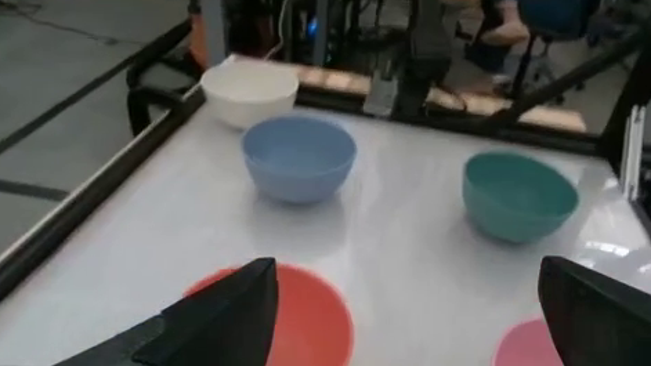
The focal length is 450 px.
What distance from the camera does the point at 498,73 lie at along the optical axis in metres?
2.367

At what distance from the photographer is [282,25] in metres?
2.162

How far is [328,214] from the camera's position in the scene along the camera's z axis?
0.590 meters

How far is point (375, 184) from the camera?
64.9cm

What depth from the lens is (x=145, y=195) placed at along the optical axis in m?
0.596

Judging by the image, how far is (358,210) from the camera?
0.599m

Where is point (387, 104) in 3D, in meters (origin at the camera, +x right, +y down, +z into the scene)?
(0.114, -0.141, 0.806)

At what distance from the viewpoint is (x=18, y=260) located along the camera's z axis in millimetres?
475

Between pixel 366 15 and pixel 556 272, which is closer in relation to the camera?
pixel 556 272

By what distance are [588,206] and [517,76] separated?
1.874 metres

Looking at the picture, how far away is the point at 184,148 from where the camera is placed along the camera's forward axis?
2.265ft

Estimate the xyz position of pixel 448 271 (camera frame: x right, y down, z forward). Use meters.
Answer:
(0.147, 0.105, 0.518)

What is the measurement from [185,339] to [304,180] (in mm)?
477

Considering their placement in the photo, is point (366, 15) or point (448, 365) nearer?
point (448, 365)

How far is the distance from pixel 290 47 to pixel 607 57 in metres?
1.678

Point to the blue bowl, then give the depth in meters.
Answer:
[297,156], 0.655 meters

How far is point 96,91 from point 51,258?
1.917m

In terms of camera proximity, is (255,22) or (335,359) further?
(255,22)
